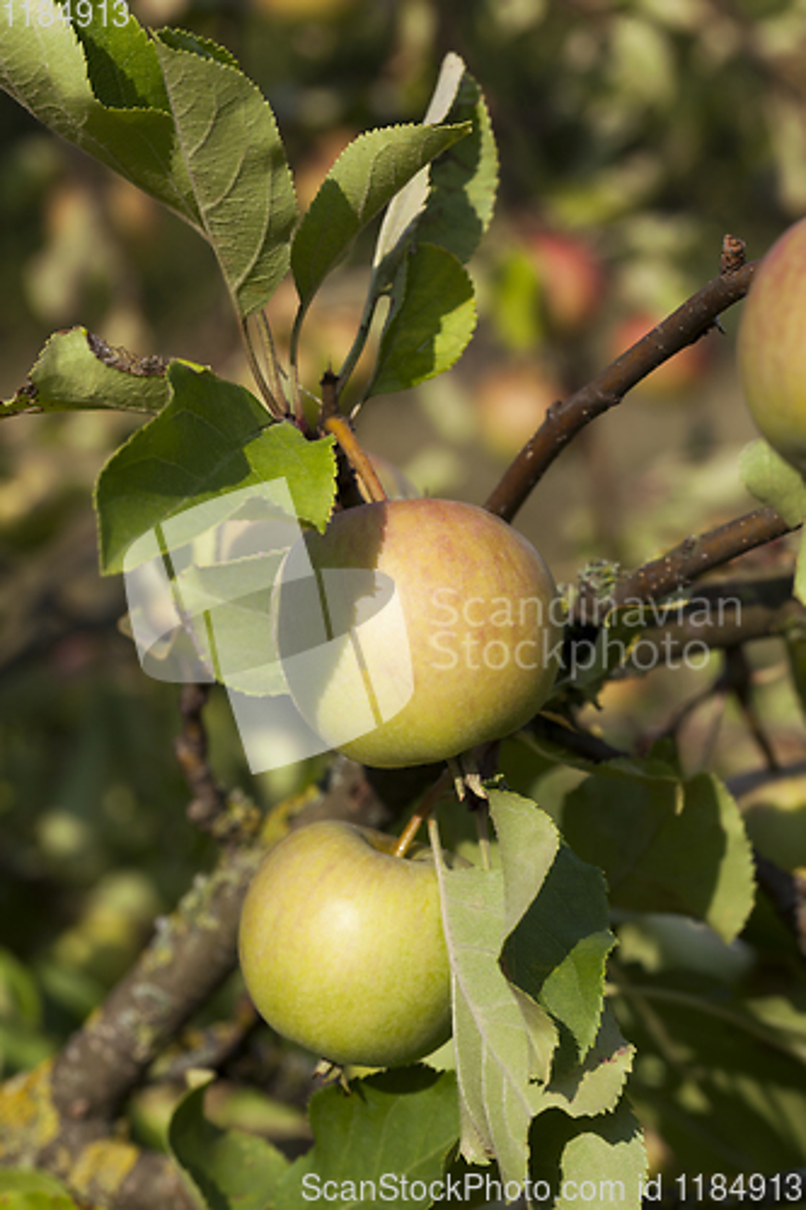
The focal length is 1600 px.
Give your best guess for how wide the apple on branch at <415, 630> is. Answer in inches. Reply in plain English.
2.7 inches or so.
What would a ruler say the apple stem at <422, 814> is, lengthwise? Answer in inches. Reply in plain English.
1.1 inches or so.
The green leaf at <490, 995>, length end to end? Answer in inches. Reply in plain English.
I'd guess 3.7 inches.
